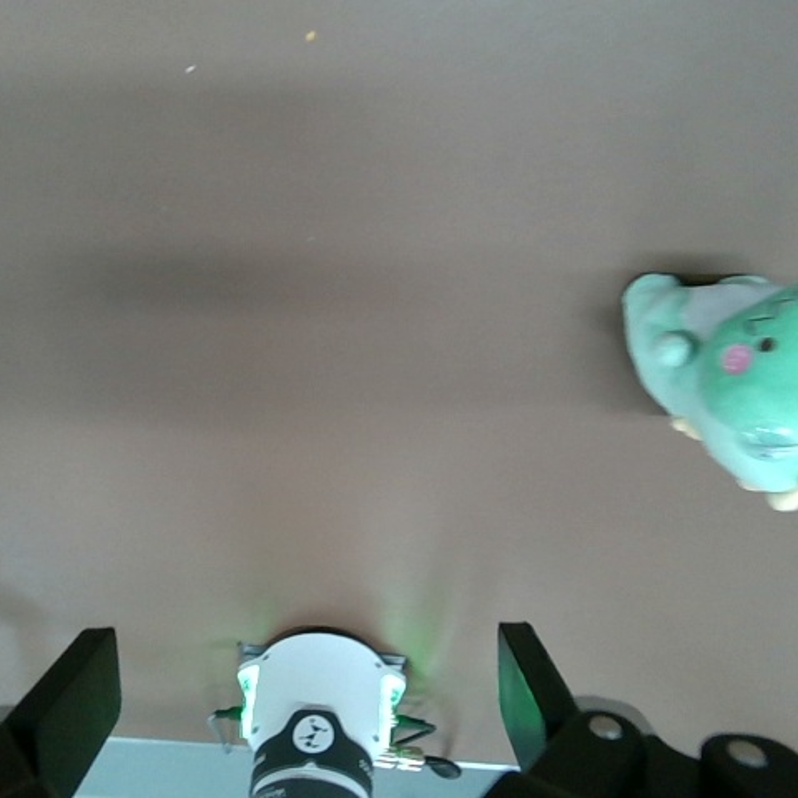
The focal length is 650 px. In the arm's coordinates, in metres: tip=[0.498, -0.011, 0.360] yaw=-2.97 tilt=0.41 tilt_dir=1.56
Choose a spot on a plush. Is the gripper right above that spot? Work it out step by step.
Plush: at (763, 369)
Going straight down, the gripper lands at: (368, 237)
Error right in the picture: about 0.222 m
Error up in the picture: about -0.028 m
Picture right, in the arm's axes = (cos(yaw), sin(yaw)) = (cos(-2.97), sin(-2.97)) = (-0.985, -0.171)
Picture up, in the arm's axes = (-sin(yaw), cos(yaw)) = (0.171, -0.985)
Move = error right * picture right + error up * picture up = 0.222 * (-0.985, -0.171) + (-0.028) * (0.171, -0.985) = (-0.223, -0.010) m
Goal = tip + move = (0.498, -0.011) + (-0.223, -0.010) = (0.275, -0.021) m
Length of the move = sqrt((-0.223)^2 + (-0.010)^2) = 0.223 m
Lined up (within 0.02 m)? 0.223 >= 0.02, so no
